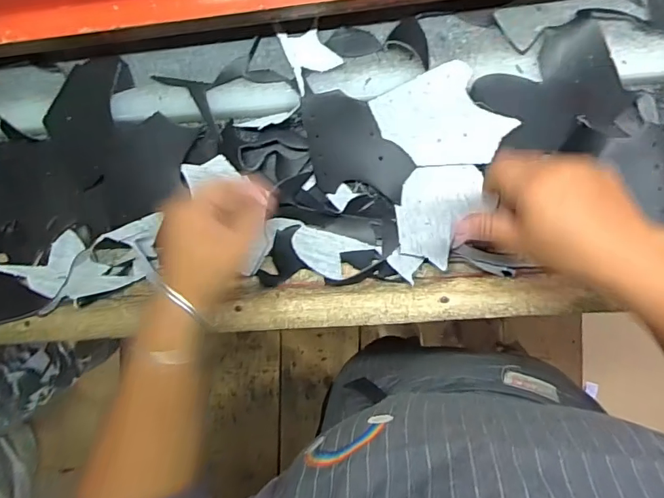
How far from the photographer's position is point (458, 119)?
0.472m

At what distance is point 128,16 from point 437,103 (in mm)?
309

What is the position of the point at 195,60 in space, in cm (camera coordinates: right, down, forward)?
(-14.3, -19.7, 49.0)

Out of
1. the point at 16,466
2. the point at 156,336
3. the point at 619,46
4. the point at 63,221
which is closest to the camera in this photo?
the point at 156,336

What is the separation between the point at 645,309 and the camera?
30.9 centimetres

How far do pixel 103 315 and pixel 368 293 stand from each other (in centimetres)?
27.2

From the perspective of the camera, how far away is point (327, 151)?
0.491 meters

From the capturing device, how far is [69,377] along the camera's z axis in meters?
1.160

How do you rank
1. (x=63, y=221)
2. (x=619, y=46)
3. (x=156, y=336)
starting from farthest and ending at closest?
(x=63, y=221), (x=619, y=46), (x=156, y=336)

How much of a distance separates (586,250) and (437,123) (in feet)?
0.702

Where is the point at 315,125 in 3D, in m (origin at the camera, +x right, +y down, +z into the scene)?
(-0.017, -0.127, 0.482)

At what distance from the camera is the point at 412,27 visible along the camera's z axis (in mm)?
463

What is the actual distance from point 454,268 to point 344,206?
13.1 cm

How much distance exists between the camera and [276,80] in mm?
481

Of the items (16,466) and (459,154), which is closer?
(459,154)

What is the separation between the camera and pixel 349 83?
18.69 inches

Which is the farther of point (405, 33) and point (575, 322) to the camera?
point (575, 322)

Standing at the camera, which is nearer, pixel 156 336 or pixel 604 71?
pixel 156 336

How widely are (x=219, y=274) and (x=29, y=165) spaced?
32.8cm

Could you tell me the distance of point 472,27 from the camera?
46.3 cm

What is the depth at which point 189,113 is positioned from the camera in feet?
1.659

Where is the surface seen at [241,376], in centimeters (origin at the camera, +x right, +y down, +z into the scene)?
(-25.9, 36.4, 133.5)

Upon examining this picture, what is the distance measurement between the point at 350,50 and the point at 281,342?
0.998 meters
